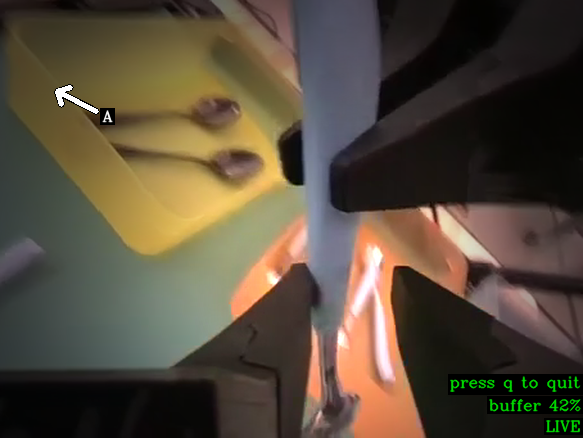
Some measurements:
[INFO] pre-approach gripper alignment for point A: 7.3 inches left, 1.4 inches up
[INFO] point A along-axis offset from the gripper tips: 7.4 inches
